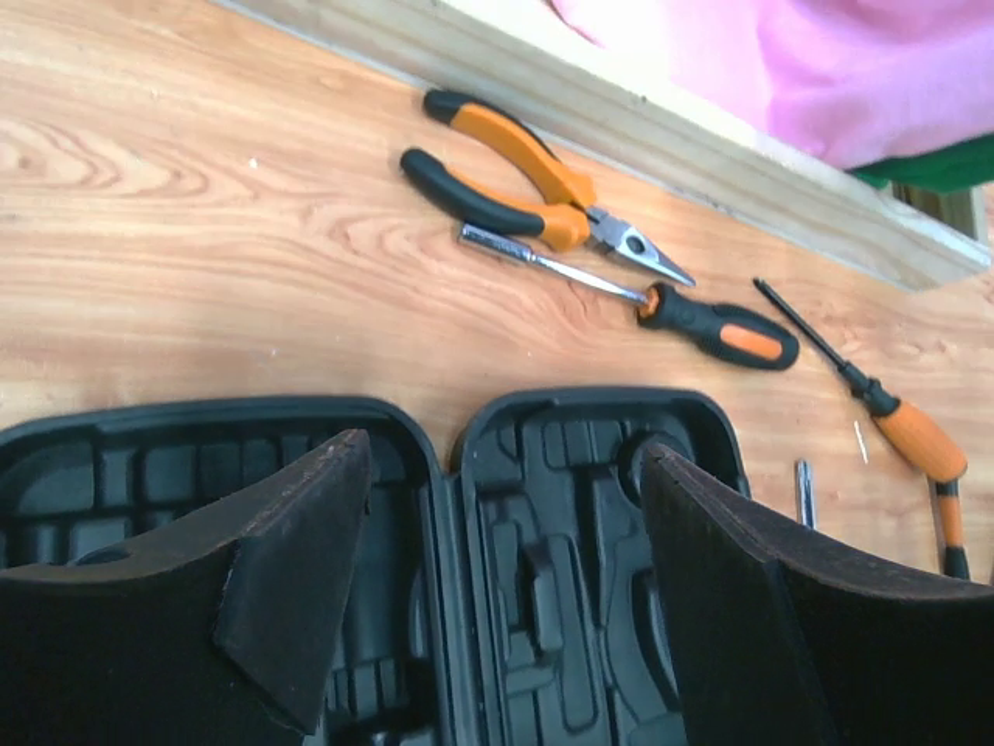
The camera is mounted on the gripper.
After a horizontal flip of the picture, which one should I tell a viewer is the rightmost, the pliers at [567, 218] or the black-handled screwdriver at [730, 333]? The pliers
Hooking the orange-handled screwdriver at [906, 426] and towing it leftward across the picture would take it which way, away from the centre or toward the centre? Toward the centre
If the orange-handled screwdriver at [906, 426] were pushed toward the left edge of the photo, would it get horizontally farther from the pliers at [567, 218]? No
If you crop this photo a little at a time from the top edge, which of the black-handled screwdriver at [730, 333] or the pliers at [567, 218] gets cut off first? The pliers
